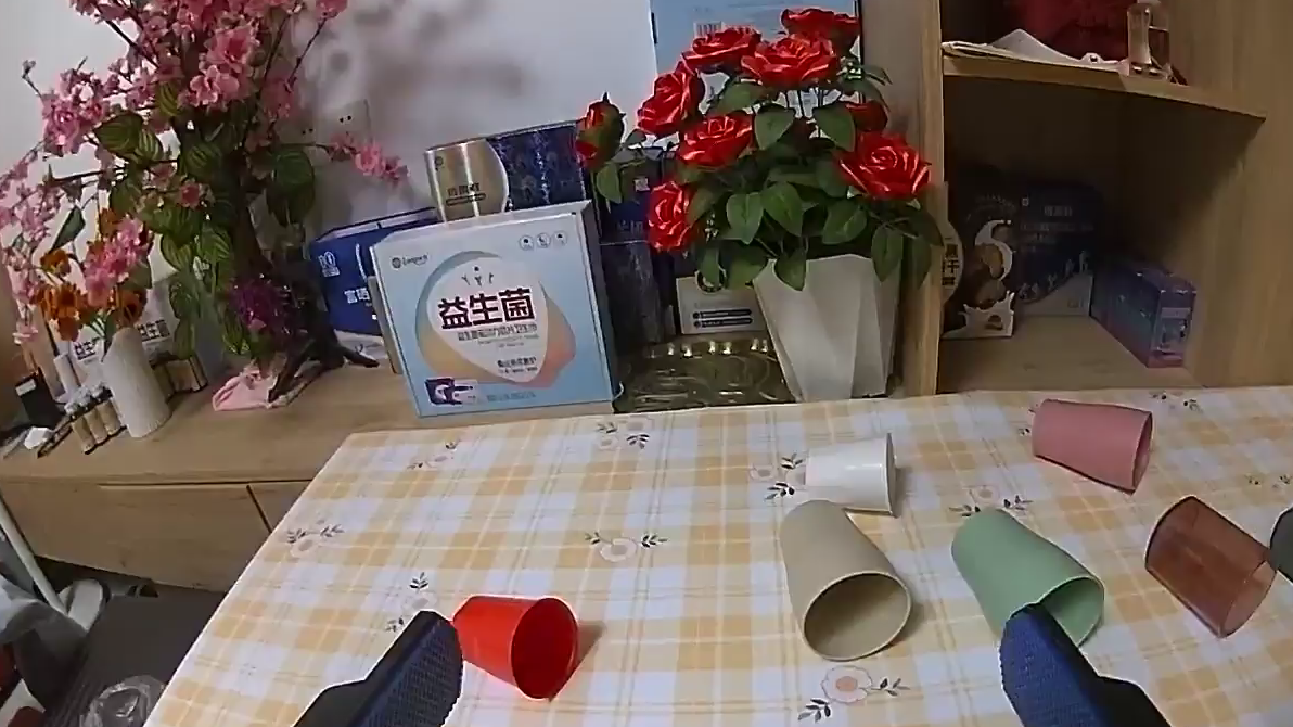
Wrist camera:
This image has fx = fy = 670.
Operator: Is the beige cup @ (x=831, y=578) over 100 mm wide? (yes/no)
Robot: No.
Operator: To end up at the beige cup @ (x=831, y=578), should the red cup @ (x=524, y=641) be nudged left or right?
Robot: Right.
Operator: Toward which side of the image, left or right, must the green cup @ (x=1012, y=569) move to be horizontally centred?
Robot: Left.
